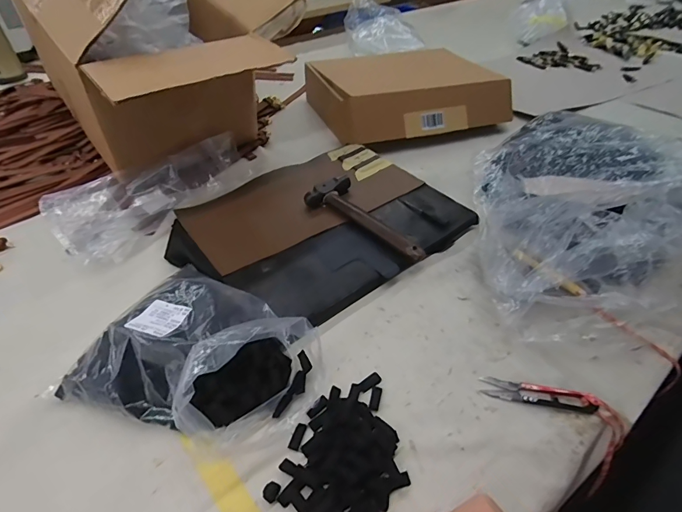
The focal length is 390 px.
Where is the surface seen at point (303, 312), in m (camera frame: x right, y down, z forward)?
(-0.042, 0.063, 0.430)

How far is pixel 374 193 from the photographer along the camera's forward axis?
0.603m

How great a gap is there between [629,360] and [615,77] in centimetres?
113.0

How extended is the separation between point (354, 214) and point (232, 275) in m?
0.186

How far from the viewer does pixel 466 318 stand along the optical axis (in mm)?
453

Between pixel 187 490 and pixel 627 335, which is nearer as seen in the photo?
pixel 187 490

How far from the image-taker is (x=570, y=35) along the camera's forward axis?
134.1 centimetres

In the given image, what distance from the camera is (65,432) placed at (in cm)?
35.7

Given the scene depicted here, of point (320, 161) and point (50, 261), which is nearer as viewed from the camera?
point (50, 261)

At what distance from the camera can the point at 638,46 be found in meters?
1.343

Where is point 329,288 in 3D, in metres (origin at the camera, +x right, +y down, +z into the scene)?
(-0.014, 0.039, 0.462)

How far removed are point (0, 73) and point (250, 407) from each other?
1189 mm

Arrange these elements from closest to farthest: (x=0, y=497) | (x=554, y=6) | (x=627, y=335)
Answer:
(x=0, y=497)
(x=627, y=335)
(x=554, y=6)

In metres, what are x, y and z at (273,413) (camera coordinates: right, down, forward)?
(-0.064, 0.147, 0.361)

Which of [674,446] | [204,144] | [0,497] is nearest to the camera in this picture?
[0,497]

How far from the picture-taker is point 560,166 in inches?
20.45

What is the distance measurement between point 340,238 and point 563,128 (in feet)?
1.312

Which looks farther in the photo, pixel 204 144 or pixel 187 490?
pixel 204 144

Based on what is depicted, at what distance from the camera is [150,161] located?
2.052 feet

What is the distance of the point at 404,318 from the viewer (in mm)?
450

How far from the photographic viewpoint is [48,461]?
0.342 meters

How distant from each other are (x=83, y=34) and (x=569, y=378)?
27.28 inches

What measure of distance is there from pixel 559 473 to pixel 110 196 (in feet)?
2.129
